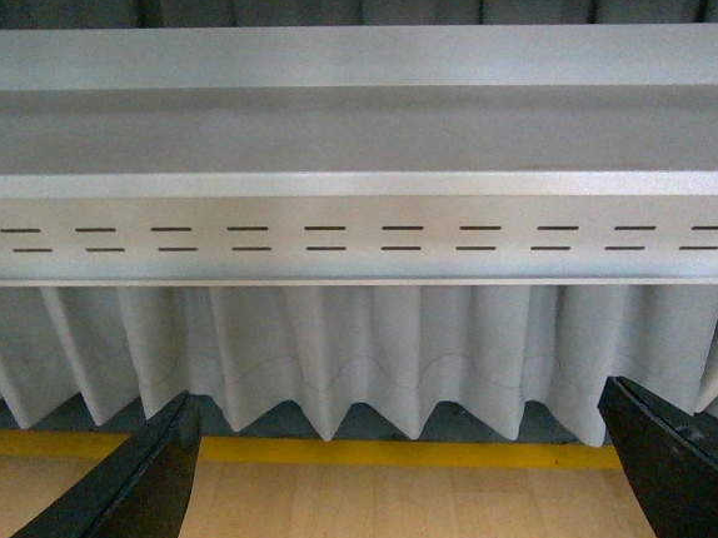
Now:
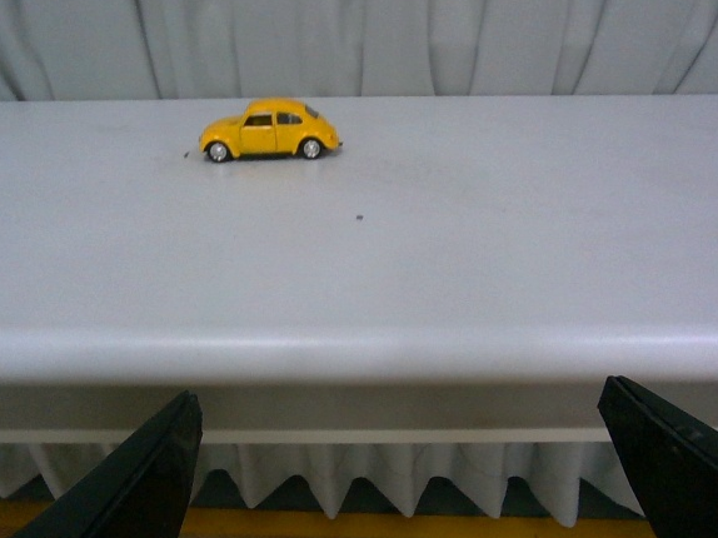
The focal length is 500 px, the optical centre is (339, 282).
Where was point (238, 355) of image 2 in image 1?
moved
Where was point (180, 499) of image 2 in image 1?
on the gripper
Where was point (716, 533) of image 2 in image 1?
on the gripper
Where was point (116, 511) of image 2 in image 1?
on the gripper
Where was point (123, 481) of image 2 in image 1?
on the gripper
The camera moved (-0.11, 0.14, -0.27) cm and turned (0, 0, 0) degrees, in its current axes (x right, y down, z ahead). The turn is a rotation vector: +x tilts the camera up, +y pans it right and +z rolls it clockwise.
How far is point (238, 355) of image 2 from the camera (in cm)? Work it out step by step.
Match in image 1: it moved, so can't triangulate
Estimated depth ≈ 23.7 cm
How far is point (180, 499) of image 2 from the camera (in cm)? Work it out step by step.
Match in image 1: it moves with the camera, so can't triangulate
Estimated depth ≈ 9.0 cm
